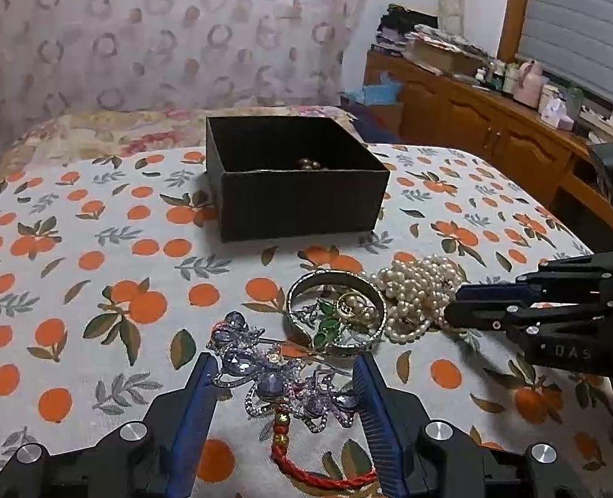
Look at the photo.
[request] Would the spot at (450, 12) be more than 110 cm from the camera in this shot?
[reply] yes
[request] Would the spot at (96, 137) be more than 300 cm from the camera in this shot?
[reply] no
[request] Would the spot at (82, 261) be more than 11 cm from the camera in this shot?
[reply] yes
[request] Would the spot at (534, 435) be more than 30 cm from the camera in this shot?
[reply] no
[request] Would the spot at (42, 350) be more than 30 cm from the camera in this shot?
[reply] no
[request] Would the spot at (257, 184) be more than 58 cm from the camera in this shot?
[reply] no
